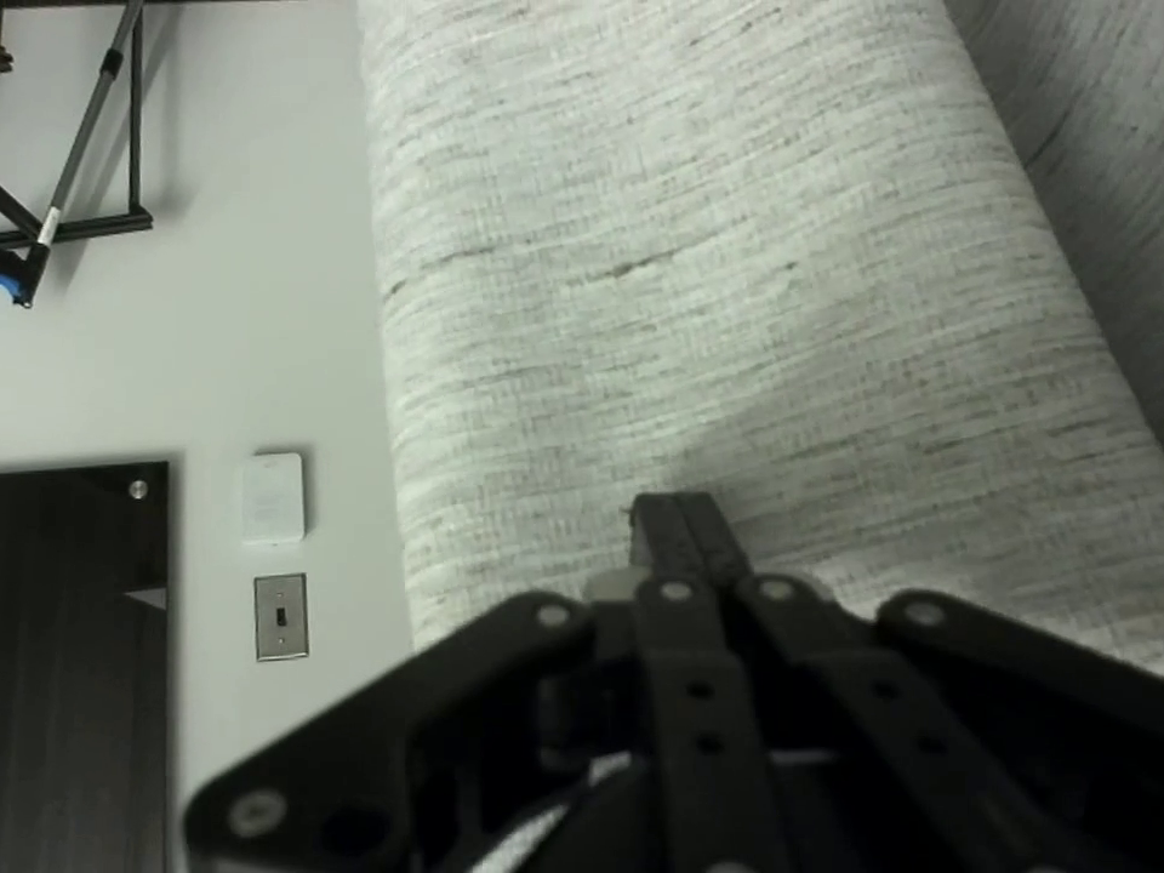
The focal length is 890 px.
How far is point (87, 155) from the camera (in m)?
1.439
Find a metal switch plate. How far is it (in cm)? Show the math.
Pixel: (278, 589)
Edge pixels: (279, 576), (283, 658)
Size in the image = sqrt((283 - 279)**2 + (658 - 576)**2) = 82 px
Real size ~ 11.4 cm
Depth = focal length * real size / size in the image = 890 * 11.4 / 82 = 123.7 cm
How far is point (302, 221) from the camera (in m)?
1.427
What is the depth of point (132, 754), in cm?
116.9
